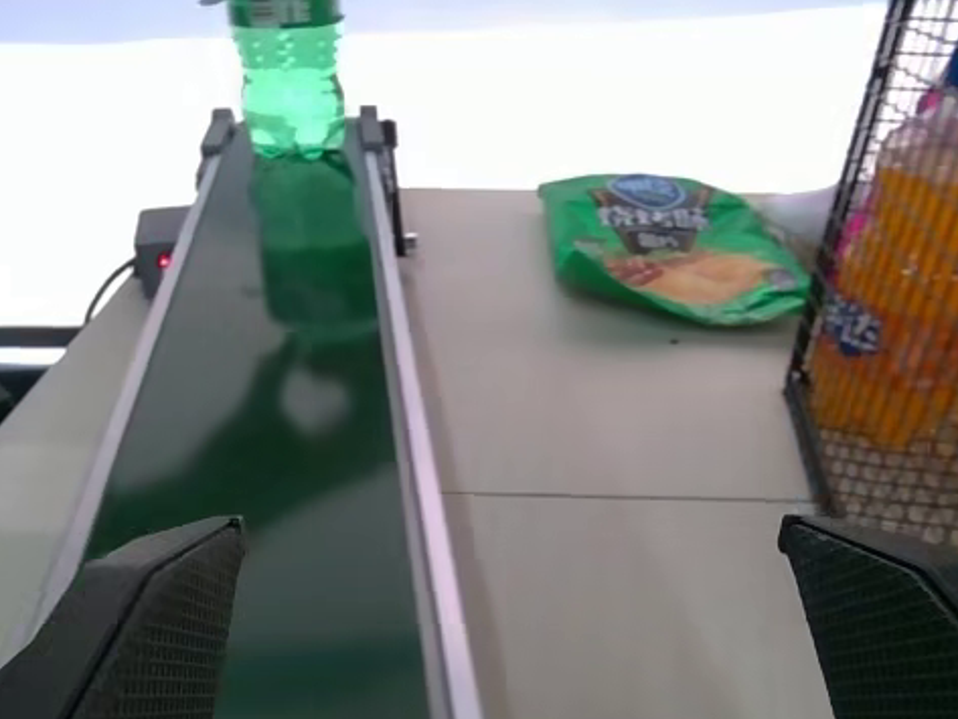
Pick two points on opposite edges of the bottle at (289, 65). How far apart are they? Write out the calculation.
Physical span: about 5.2 cm
Endpoints: (243, 67), (334, 65)
Apparent span = sqrt((334 - 243)^2 + (67 - 65)^2) = 91 px
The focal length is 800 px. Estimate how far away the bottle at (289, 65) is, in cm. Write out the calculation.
Depth = focal length * physical span / apparent span = 800 * 5.2 / 91 = 45.7 cm
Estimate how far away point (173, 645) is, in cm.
7.9
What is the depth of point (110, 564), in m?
0.081
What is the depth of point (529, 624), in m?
0.275
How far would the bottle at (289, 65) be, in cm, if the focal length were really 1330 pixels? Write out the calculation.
Depth = focal length * physical span / apparent span = 1330 * 5.2 / 91 = 76.0 cm
